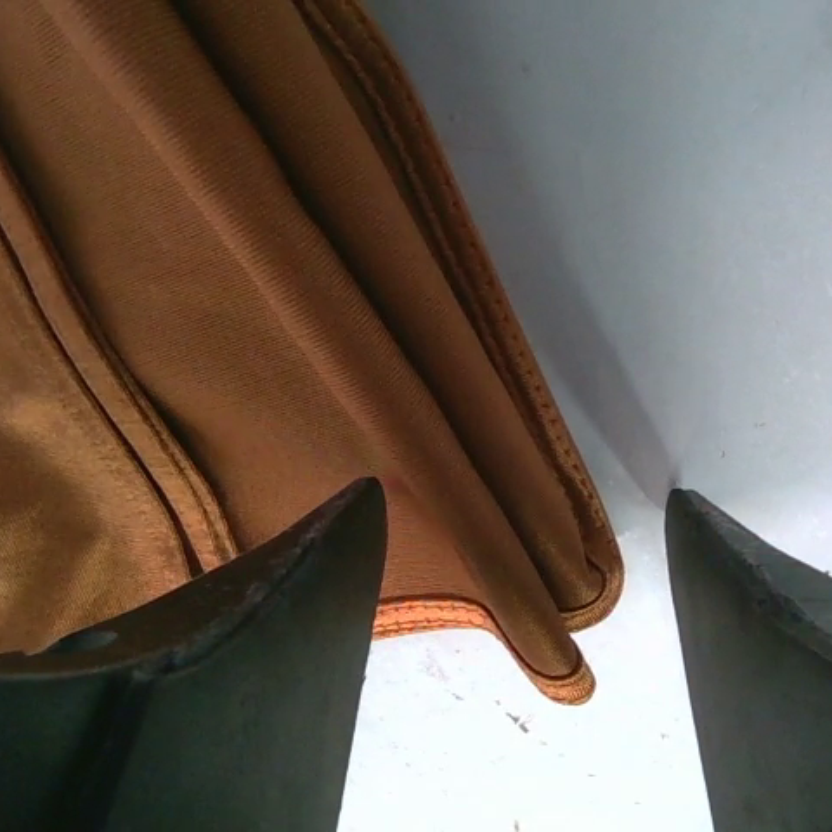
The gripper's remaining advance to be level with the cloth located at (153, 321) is 3 cm.
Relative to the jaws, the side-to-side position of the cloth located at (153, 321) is 7 cm to the left.
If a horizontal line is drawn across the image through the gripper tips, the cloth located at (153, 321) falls above it.
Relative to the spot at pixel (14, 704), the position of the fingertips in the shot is higher.
